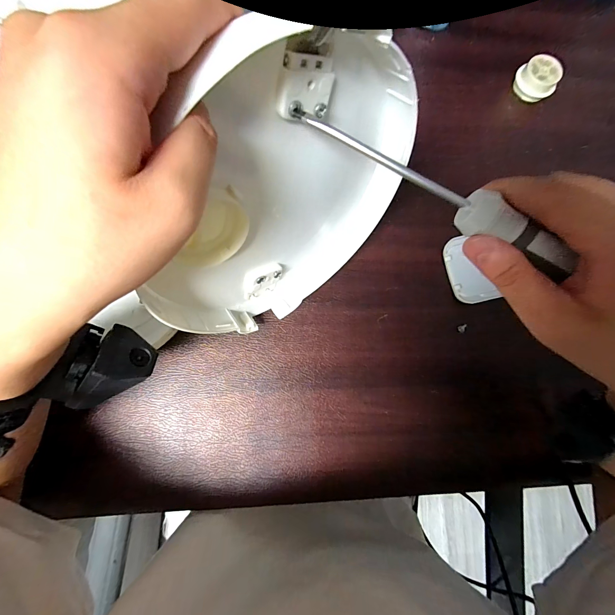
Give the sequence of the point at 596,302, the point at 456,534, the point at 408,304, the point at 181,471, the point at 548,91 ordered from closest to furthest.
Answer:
the point at 596,302 → the point at 181,471 → the point at 408,304 → the point at 548,91 → the point at 456,534

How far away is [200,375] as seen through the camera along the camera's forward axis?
0.949ft

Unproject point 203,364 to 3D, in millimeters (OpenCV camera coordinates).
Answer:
(-101, 55, 291)

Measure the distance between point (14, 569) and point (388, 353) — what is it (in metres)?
0.314

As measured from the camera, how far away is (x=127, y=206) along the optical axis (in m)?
0.091

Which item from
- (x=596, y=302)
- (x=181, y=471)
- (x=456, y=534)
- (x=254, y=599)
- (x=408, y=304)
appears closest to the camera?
(x=596, y=302)

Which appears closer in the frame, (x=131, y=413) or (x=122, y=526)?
(x=131, y=413)

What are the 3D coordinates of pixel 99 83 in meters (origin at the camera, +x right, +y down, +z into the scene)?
(-0.055, -0.059, 0.079)

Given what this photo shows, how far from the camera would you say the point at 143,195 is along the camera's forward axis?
9.3 centimetres

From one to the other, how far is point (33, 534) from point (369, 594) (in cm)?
24.3

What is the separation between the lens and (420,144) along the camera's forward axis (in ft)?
1.171

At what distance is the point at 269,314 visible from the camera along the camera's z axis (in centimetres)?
30.2

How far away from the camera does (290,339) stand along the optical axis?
0.301 metres

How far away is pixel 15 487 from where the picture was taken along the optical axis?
0.224 m

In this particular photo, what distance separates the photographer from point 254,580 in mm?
230

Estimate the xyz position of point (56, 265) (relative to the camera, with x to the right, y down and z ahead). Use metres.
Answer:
(-0.077, -0.013, 0.091)

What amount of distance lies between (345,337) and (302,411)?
8.5 cm

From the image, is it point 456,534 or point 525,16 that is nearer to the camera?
point 525,16

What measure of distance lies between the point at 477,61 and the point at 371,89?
30.9 cm

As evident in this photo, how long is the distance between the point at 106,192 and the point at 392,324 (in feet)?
0.905

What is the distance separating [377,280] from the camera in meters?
0.320

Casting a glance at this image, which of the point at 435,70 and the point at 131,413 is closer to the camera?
the point at 131,413

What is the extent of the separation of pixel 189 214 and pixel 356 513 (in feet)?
1.304
